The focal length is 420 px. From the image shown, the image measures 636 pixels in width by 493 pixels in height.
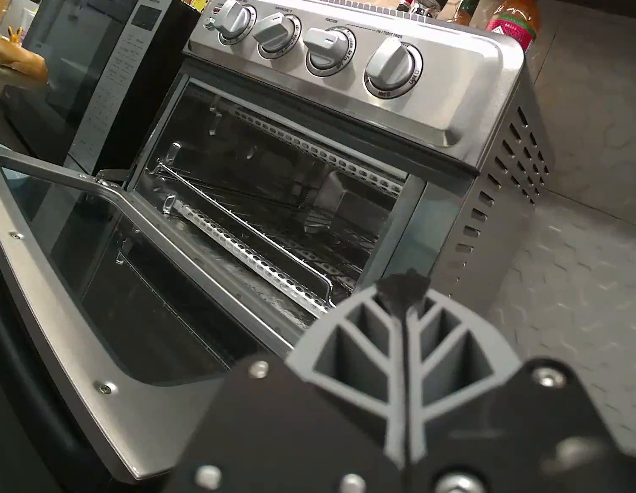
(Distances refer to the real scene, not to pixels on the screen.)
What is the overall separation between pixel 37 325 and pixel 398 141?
0.257m

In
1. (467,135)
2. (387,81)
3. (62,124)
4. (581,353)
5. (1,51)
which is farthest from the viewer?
(62,124)

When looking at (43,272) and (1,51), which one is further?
(1,51)

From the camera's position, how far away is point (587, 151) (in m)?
0.542

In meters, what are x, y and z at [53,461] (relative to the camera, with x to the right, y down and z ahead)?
(-0.136, 0.111, 0.210)

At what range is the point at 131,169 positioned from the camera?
1.697 ft

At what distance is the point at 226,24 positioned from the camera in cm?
41.4

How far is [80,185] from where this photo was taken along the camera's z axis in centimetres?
46.2

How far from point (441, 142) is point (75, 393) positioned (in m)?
0.255

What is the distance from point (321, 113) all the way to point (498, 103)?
160mm

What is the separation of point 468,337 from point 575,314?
0.578 meters

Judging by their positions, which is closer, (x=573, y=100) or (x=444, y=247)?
(x=444, y=247)

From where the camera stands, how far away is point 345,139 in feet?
1.144

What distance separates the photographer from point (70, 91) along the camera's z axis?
604 mm

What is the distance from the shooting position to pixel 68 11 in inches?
26.01

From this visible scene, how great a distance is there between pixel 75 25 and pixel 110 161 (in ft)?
0.978

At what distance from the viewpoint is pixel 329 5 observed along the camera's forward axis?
365mm

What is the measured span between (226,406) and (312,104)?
1.073 ft

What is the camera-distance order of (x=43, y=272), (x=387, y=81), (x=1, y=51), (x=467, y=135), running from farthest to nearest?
(x=1, y=51) → (x=387, y=81) → (x=467, y=135) → (x=43, y=272)

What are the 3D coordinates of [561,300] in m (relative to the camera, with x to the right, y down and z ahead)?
(0.351, 0.089, 0.563)

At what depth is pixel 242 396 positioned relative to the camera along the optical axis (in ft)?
0.255

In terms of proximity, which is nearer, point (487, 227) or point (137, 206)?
point (487, 227)

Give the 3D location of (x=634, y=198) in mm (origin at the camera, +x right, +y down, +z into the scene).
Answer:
(449, -57, 505)
